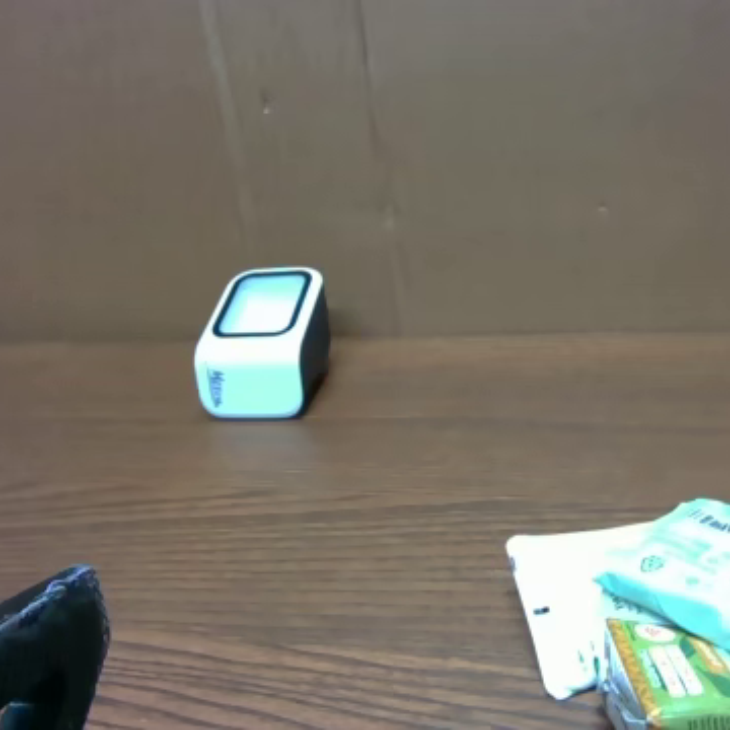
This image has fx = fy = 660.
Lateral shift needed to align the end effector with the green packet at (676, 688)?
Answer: Estimate: 0.087 m right.
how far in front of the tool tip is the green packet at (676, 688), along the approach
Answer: I'd say 0.086 m.
